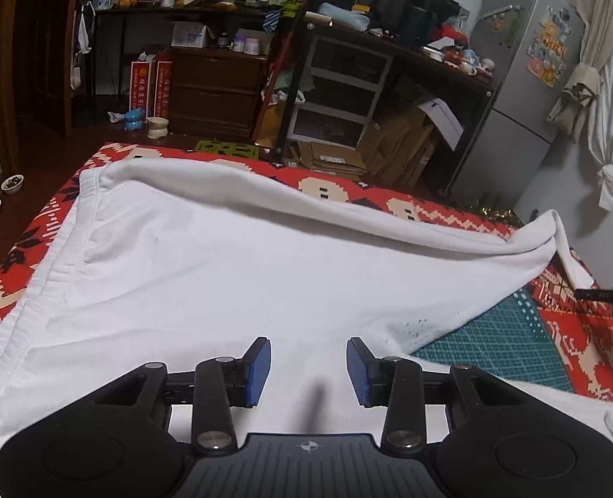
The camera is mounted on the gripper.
- closer one? the red patterned blanket seen at (579, 337) / the green cutting mat seen at (497, 341)
Return JSON.
- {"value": "green cutting mat"}
- Need depth of the fridge seen at (523, 94) from the camera. (in centimeters) Return JSON.
- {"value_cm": 122.9}
- From the camera's point of view, which is nearer: the spot at (459, 71) or the spot at (299, 318)? Return JSON.
- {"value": "spot at (299, 318)"}
